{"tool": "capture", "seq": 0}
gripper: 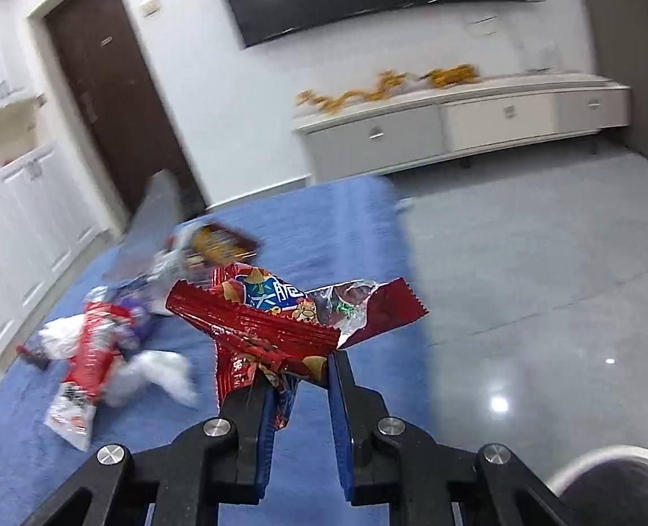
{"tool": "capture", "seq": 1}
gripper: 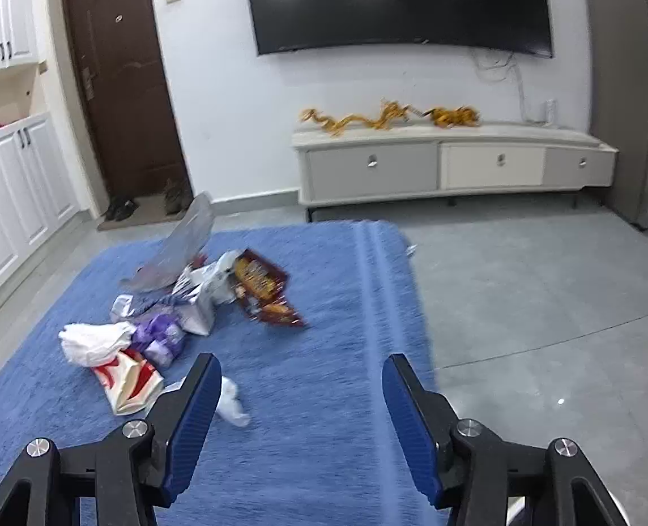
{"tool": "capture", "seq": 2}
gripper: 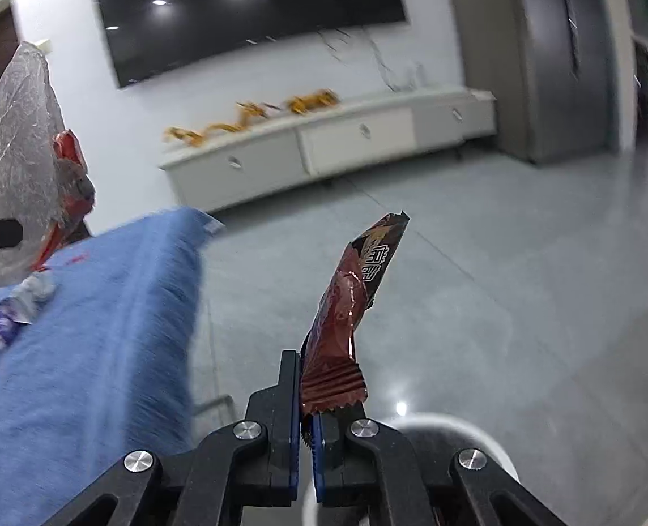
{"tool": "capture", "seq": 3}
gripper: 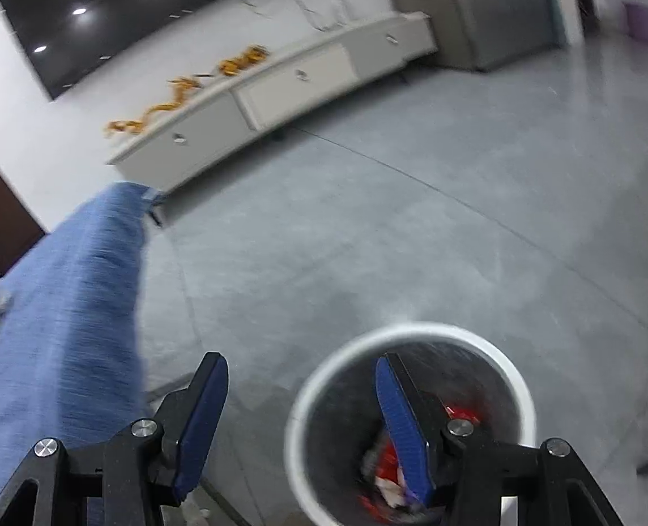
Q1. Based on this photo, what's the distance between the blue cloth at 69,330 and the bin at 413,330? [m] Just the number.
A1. 0.362

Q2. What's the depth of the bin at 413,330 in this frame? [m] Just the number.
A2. 0.384

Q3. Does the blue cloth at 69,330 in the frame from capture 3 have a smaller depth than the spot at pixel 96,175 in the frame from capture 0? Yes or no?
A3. Yes

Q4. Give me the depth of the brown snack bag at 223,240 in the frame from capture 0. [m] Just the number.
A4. 0.401

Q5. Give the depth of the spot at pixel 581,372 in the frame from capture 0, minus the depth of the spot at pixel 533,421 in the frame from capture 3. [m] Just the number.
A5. 0.348

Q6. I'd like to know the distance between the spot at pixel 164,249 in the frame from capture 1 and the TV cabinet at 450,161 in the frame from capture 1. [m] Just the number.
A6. 1.389

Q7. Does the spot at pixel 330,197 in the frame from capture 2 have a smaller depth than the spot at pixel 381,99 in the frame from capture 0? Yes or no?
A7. No

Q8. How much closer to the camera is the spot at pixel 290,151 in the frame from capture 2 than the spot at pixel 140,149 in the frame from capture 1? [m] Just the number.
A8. 0.627

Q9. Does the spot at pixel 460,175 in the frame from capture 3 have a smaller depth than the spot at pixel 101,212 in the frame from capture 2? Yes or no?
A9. Yes

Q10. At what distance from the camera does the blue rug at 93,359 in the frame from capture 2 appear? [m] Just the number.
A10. 0.292

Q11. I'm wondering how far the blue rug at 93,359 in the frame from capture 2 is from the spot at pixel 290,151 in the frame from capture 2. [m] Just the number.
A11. 1.409

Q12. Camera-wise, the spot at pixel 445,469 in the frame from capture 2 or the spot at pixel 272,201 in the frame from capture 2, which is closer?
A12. spot at pixel 445,469 in the frame from capture 2

